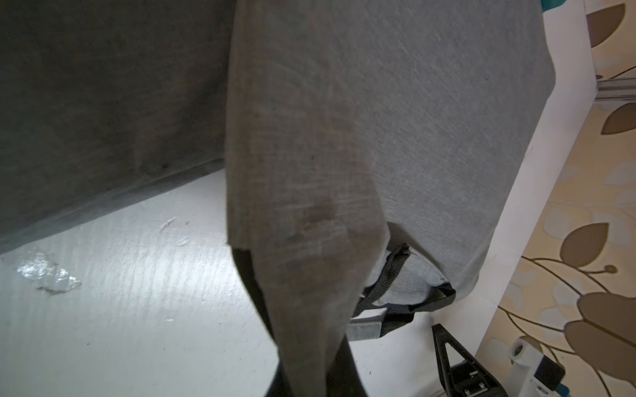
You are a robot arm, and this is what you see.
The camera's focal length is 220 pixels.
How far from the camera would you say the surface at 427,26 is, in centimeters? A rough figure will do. 12 cm
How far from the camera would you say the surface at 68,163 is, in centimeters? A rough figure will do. 8 cm
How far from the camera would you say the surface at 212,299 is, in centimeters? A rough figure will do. 16 cm
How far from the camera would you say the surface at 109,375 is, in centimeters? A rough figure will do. 14 cm
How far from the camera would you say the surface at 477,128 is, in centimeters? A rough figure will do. 18 cm
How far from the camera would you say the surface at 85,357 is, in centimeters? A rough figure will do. 13 cm
